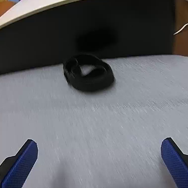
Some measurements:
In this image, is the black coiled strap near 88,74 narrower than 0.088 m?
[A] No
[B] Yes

[B] Yes

